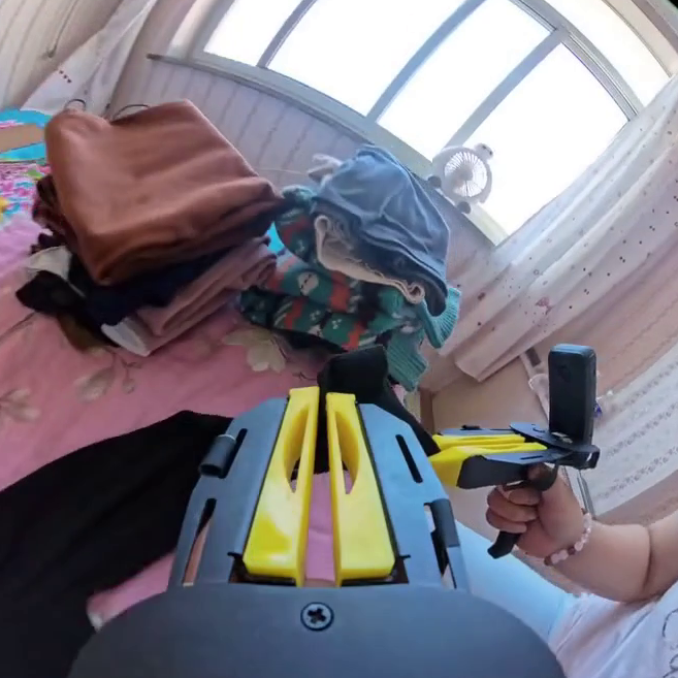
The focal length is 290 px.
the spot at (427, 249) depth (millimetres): 438
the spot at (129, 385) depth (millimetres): 285
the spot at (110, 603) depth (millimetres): 128
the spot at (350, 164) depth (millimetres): 403
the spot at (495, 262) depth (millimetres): 1231
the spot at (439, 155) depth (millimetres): 1122
